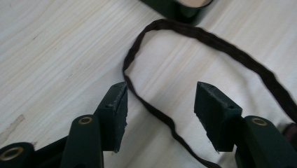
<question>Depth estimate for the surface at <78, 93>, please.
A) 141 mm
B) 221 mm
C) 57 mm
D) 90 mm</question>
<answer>A</answer>
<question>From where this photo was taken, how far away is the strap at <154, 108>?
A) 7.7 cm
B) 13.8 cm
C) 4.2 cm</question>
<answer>B</answer>
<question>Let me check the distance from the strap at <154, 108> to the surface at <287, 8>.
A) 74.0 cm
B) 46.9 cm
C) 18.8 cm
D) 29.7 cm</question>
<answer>C</answer>
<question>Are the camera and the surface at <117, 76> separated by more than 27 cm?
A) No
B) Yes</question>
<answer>A</answer>
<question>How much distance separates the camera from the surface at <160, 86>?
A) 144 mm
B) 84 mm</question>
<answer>A</answer>
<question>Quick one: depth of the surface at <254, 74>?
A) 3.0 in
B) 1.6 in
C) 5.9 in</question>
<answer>C</answer>
